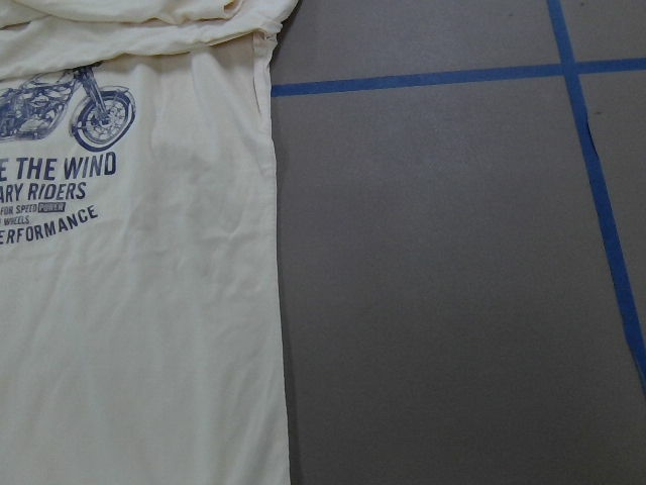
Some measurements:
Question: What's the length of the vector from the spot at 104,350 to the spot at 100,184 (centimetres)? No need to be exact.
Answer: 11cm

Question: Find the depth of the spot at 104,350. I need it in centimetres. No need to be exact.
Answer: 29cm

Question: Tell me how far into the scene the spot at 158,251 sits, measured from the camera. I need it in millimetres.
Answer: 306mm

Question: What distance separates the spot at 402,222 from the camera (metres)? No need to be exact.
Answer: 0.30m

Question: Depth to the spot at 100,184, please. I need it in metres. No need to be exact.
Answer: 0.32m

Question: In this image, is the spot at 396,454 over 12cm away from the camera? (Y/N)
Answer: Y

